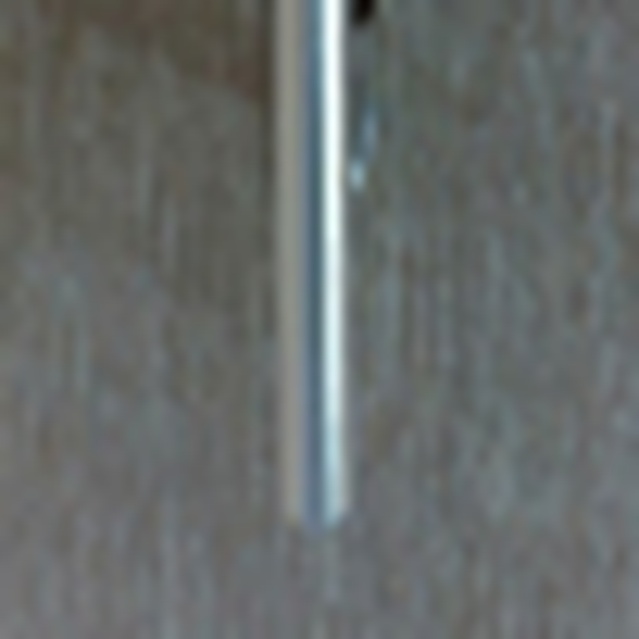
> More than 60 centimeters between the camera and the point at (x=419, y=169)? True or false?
False
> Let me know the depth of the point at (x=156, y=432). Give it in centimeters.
26.6 centimeters
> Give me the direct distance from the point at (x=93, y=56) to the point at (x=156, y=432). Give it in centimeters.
5.2 centimeters
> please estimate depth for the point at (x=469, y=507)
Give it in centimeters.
26.3 centimeters
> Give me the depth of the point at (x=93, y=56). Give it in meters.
0.242 meters
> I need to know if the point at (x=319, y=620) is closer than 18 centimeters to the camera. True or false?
False
